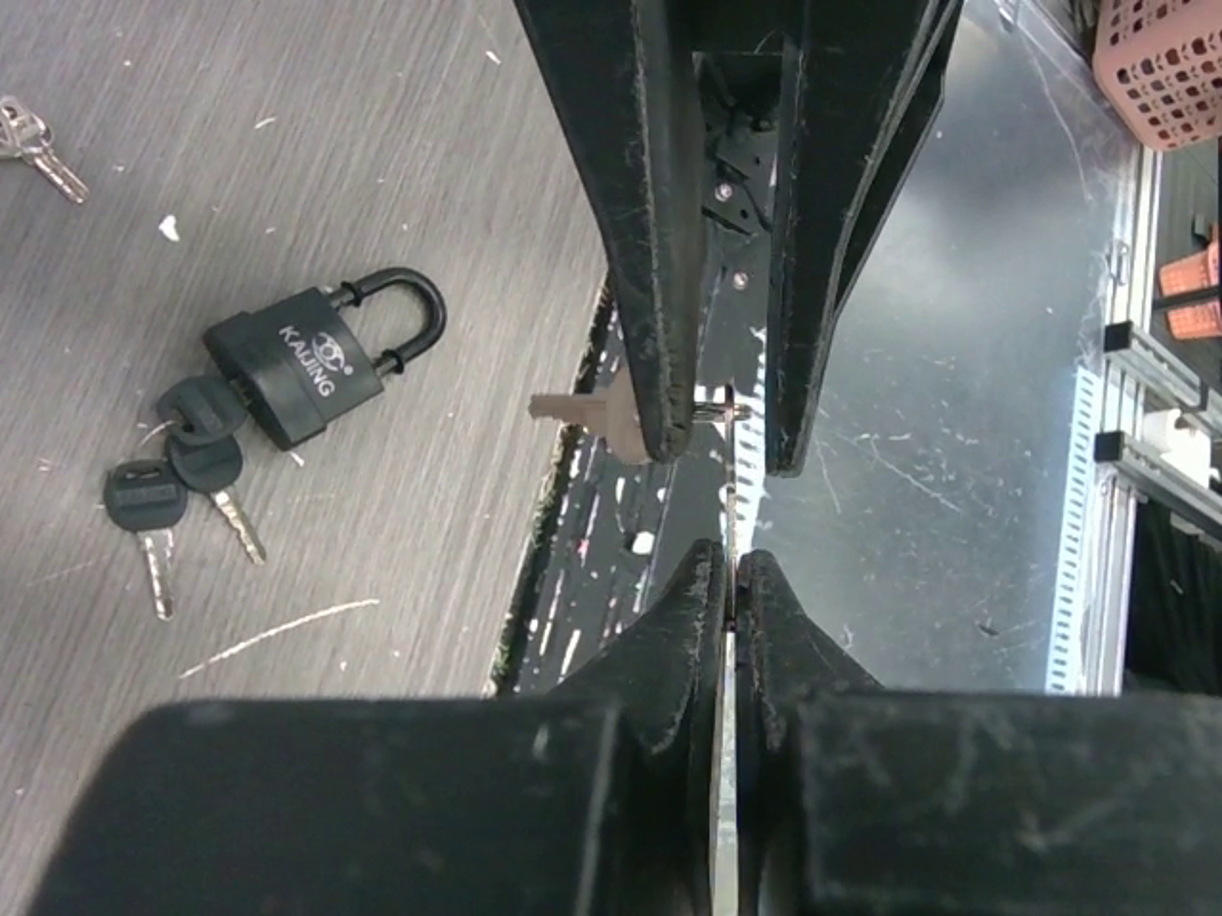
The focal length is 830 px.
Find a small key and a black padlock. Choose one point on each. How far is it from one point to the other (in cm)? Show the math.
Small key: pixel (148, 498), depth ~ 32.1 cm
Black padlock: pixel (287, 354), depth ~ 33.8 cm
Gap across the image ~ 7.4 cm
Depth gap = 33.8 - 32.1 = 1.7 cm
Straight-line distance = sqrt(gap across the image**2 + depth gap**2) = sqrt(7.4**2 + 1.7**2) = 7.6 cm
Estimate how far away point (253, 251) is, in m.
0.358
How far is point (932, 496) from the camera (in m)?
0.622
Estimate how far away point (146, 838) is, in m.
0.031
